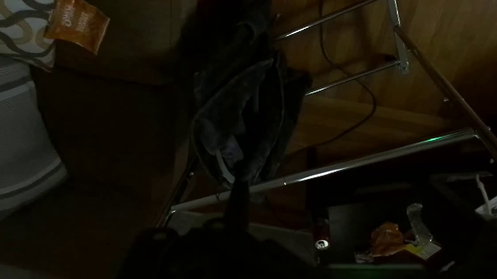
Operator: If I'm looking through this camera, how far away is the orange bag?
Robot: 4.1 ft
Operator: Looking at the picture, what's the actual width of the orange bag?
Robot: 0.4 ft
